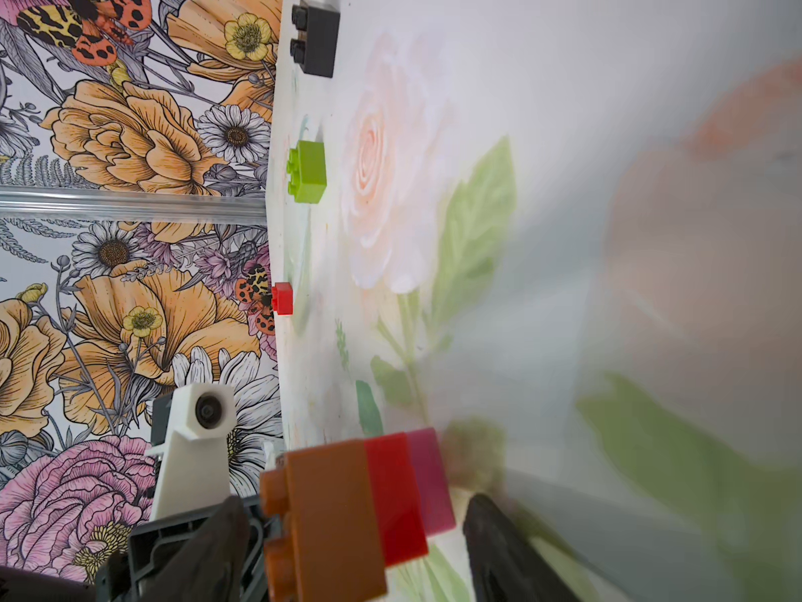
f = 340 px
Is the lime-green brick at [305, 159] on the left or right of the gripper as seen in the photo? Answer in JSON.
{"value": "left"}

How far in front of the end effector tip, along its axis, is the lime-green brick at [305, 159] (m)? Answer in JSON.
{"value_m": 0.205}

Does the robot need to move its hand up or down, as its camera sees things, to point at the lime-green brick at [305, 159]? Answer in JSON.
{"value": "up"}

